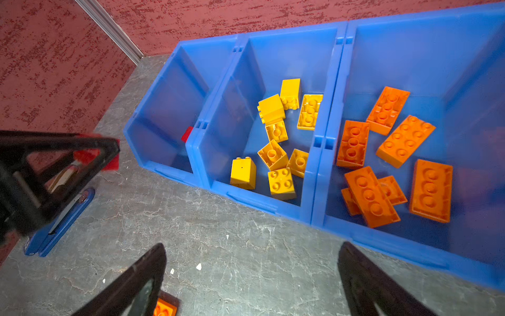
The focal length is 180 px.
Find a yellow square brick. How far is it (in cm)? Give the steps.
Position in the image: (297, 165)
Opposite edges: (294, 174), (302, 151)
Size in pixels = √((302 - 294)² + (174 - 151)²) = 24 px
Real size ≈ 3.6 cm
Distance from the camera = focal length · real size / size in pixels = 180 · 3.6 / 24 = 27.0 cm
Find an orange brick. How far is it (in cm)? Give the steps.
Position in the image: (432, 182)
Opposite edges: (428, 218), (436, 162)
Size in pixels = √((436 - 428)² + (218 - 162)²) = 57 px
Real size ≈ 6.5 cm
Distance from the camera = focal length · real size / size in pixels = 180 · 6.5 / 57 = 20.5 cm
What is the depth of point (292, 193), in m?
0.24
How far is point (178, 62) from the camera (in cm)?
35.3
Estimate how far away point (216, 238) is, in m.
0.28
